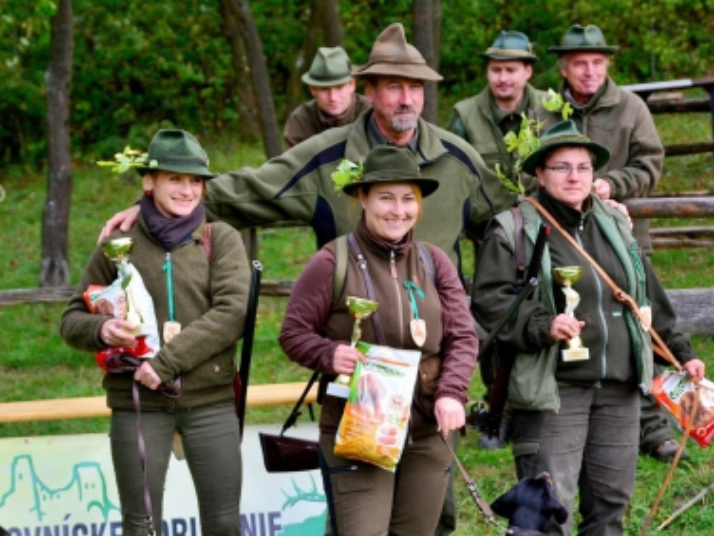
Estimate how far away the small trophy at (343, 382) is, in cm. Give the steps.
Edges: (362, 297), (341, 398)
Actual size ≈ 35.9 cm
Apparent size = √((362 - 341)² + (398 - 297)²) = 103 px
Focal length ≈ 1380 px
Depth = focal length · actual size / apparent size = 1380 · 35.9 / 103 = 481.0 cm
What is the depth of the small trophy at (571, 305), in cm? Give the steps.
Edges: (567, 265), (575, 362)
Actual size ≈ 36.5 cm
Apparent size = √((575 - 567)² + (362 - 265)²) = 97 px
Depth = focal length · actual size / apparent size = 1380 · 36.5 / 97 = 519.3 cm
